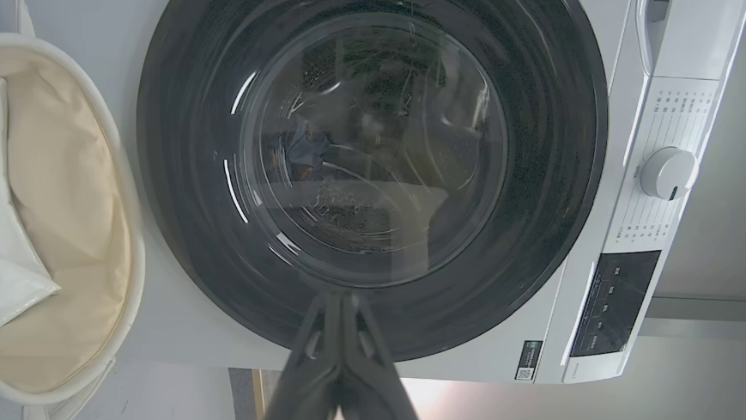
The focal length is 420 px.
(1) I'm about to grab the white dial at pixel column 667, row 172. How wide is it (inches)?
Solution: It measures about 1.8 inches.
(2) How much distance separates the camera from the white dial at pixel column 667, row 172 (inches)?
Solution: It's roughly 16.5 inches from the lens.
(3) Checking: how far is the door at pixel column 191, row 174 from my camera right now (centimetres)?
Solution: The door at pixel column 191, row 174 sits about 46.4 centimetres away.
